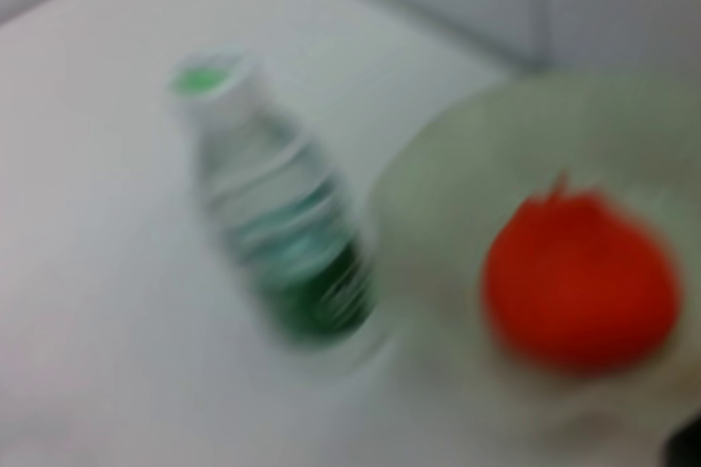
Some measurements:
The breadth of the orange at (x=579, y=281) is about 8.5 centimeters.
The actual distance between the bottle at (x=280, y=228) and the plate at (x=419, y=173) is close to 9.4 centimeters.
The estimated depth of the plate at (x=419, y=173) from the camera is 40.8 centimeters.
